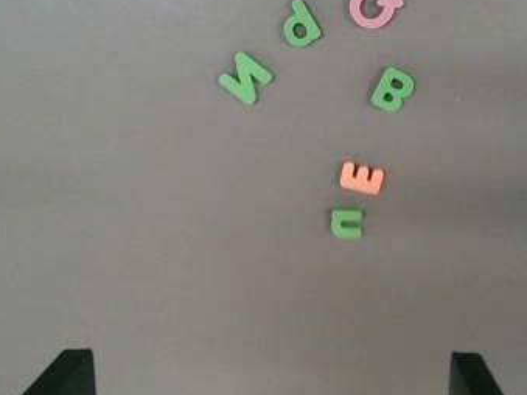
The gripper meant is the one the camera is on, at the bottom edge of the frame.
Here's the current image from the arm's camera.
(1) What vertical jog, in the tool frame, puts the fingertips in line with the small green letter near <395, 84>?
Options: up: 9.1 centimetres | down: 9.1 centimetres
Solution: up: 9.1 centimetres
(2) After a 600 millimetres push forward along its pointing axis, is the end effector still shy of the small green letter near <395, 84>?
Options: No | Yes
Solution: No
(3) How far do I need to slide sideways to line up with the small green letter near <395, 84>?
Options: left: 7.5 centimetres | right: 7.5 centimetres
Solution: right: 7.5 centimetres
